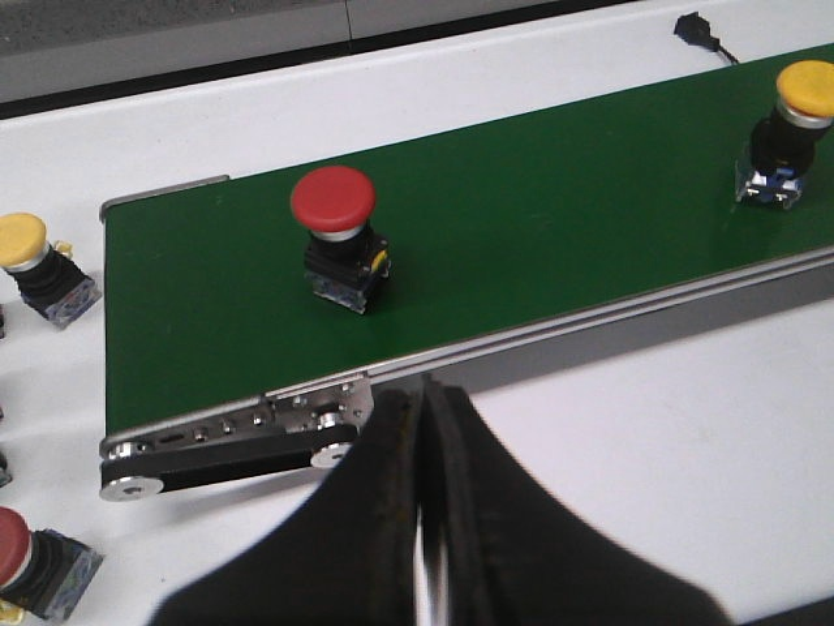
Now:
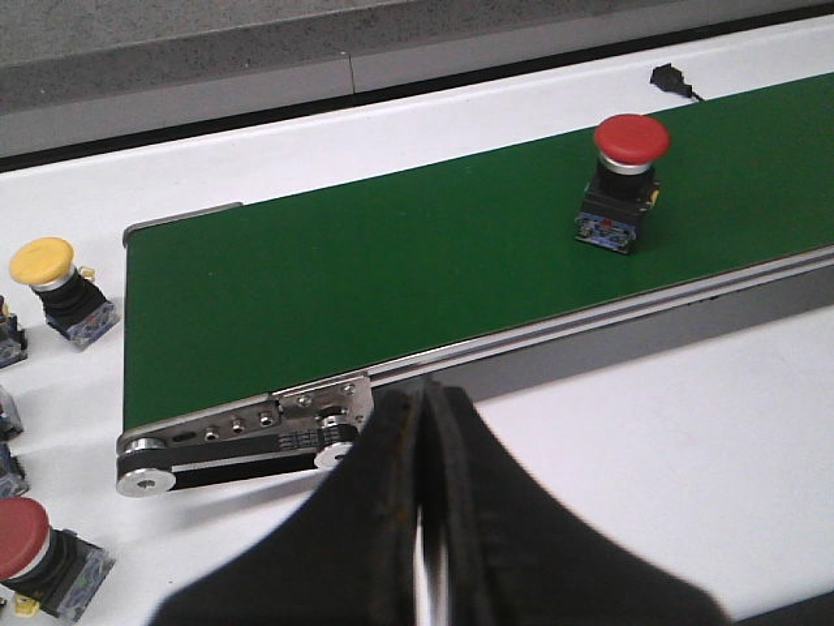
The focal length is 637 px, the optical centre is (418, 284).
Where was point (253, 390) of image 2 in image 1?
[244, 391]
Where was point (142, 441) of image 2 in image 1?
[127, 445]
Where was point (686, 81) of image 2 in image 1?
[712, 33]
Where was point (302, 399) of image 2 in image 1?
[298, 400]
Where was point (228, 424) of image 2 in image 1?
[218, 426]
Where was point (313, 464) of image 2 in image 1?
[309, 463]
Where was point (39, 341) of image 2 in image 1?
[16, 319]
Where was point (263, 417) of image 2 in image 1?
[256, 419]
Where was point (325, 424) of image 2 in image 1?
[321, 423]
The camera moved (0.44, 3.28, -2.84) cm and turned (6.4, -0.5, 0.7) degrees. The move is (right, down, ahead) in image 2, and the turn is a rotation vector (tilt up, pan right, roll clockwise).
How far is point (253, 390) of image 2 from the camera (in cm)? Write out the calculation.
Match in image 1: (244, 391)
Lens distortion: small
Corrected for the turn = (244, 391) rotated by (-6.4, 0.5, -0.7) degrees = (247, 468)
Shift in y = 468 − 390 = 78 px
Pixels from centre = 468 − 284 = 184 px
Depth = (focal length × move down − pixels from centre × move ahead) ÷ shift = (637 × 3.28 − 184 × (-2.84)) ÷ 78 = (2089.36 − (-522.56)) ÷ 78 = 2611.92 ÷ 78 = 33.5 cm
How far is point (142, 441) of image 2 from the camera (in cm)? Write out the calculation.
Match in image 1: (127, 445)
Lens distortion: small
Corrected for the turn = (127, 445) rotated by (-6.4, 0.5, -0.7) degrees = (126, 526)
Shift in y = 526 − 441 = 85 px
Pixels from centre = 526 − 284 = 242 px
Depth = (focal length × move down − pixels from centre × move ahead) ÷ shift = (637 × 3.28 − 242 × (-2.84)) ÷ 85 = (2089.36 − (-687.28)) ÷ 85 = 2776.64 ÷ 85 = 32.7 cm
